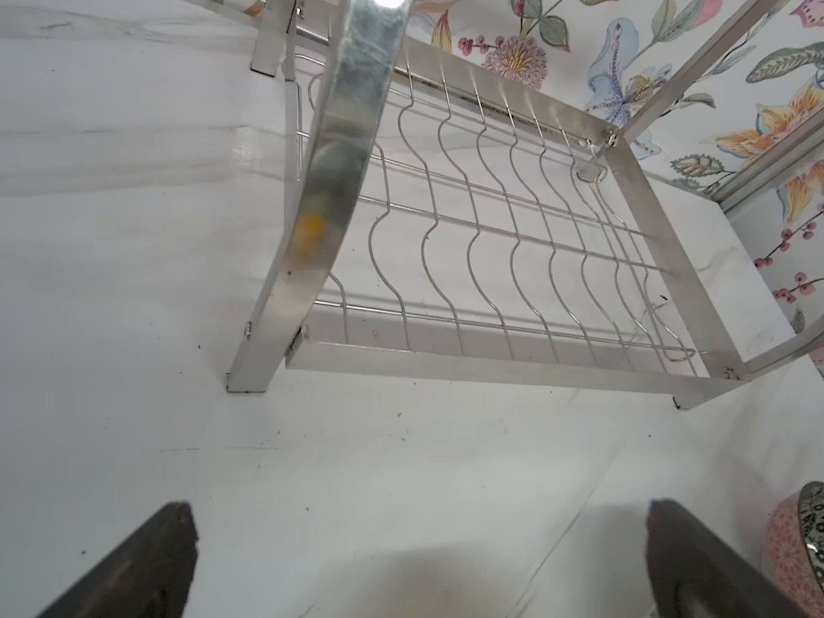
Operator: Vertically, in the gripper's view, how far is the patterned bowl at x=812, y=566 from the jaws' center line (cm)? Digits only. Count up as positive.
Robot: -21.0
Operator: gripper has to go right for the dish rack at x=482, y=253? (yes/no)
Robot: yes
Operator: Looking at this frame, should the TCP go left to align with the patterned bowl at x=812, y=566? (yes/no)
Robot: no
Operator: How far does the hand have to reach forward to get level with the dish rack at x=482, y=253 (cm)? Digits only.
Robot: 29.5
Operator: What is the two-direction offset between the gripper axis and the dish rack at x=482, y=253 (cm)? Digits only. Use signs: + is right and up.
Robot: (5.0, -8.2)
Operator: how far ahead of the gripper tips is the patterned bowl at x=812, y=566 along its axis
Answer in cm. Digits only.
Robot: 12.4
